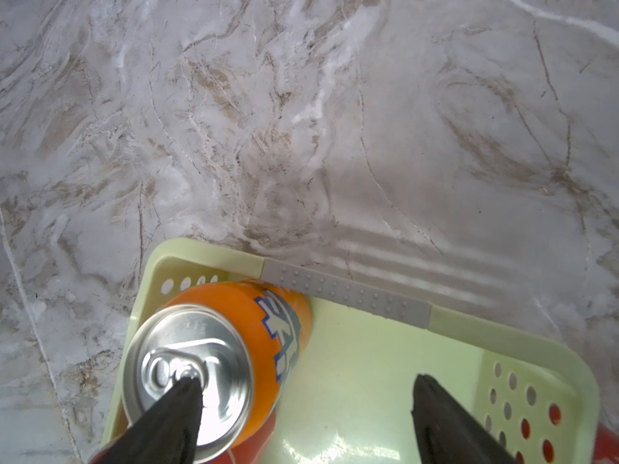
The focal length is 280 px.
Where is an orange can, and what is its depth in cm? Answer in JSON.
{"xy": [215, 354], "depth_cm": 10.9}
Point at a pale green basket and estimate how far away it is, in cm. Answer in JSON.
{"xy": [519, 337], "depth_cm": 11.5}
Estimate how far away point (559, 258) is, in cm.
18.7
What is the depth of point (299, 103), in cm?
23.4
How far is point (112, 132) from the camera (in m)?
0.268
